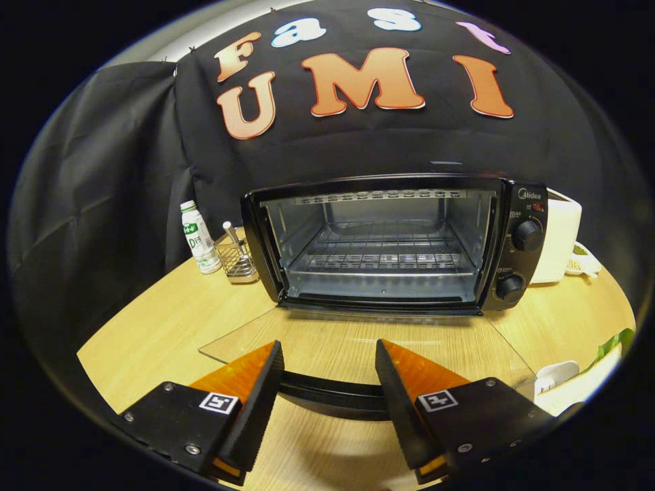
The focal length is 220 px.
The black toaster oven located at [396, 242] from the white bottle located at [198, 238], distance? Use a full sentence.
Answer:
The straight-line distance between the black toaster oven located at [396, 242] and the white bottle located at [198, 238] is 391 millimeters.
Is pixel [329, 243] at less than 300 millimeters from the camera?
Answer:
No
Which has the larger depth value, the black toaster oven located at [396, 242] or pixel [192, 118]? Use a full sentence.
Answer:
Between pixel [192, 118] and the black toaster oven located at [396, 242], the one that lies farther from the camera is pixel [192, 118].
Tell me which of pixel [507, 170] and pixel [224, 339] is more distant from the lens. Use a full sentence.
Answer:
When pixel [507, 170] and pixel [224, 339] are compared by camera distance, the farther is pixel [507, 170].
Depth of the white bottle located at [198, 238] from the viewer? Use a full sentence.
Answer:
In this image, the depth of the white bottle located at [198, 238] is roughly 417 millimeters.
